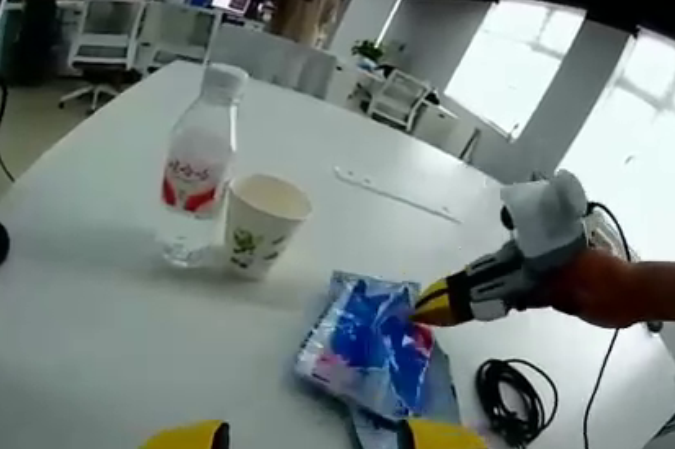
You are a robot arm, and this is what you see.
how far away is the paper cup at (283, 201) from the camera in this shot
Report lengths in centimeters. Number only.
30.9
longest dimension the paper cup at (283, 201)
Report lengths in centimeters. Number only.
9.1
